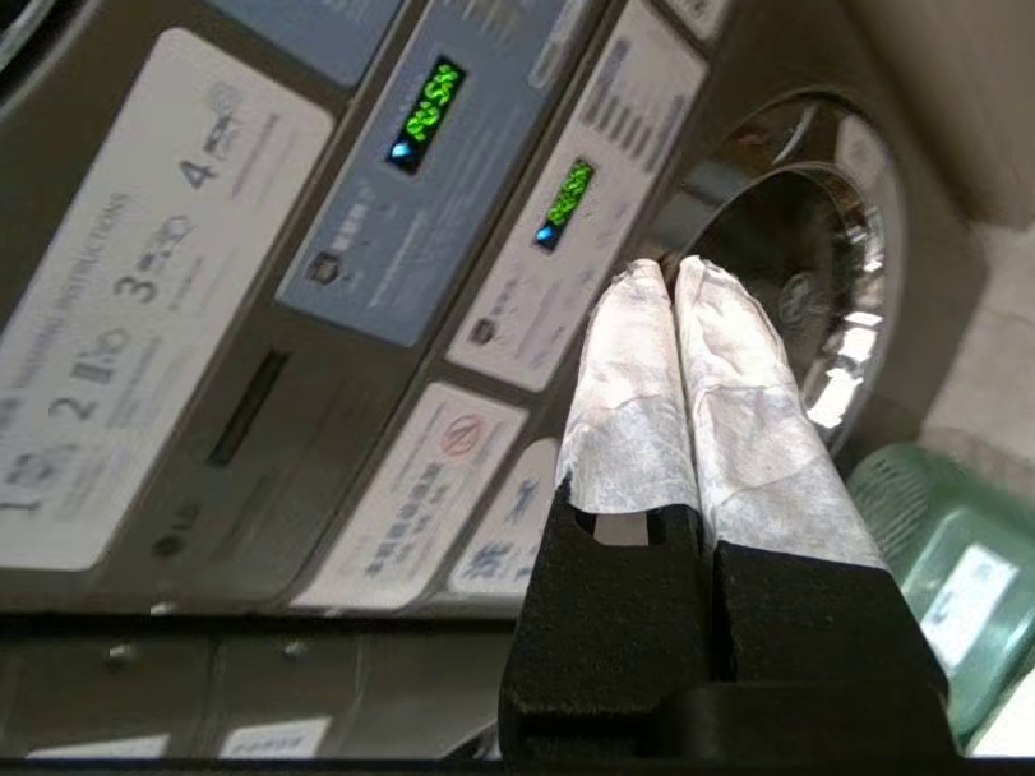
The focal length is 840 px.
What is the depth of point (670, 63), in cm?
61.3
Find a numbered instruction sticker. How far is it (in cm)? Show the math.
Location: (217, 139)
Endpoints: (32, 280), (204, 371)
Apparent size = sqrt((204 - 32)^2 + (371 - 280)^2) = 195 px
Physical size ≈ 9.1 cm
Depth = focal length * physical size / apparent size = 840 * 9.1 / 195 = 39.2 cm
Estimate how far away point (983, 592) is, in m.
1.173
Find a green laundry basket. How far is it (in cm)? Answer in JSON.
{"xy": [960, 560], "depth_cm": 117.2}
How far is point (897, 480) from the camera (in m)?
1.088
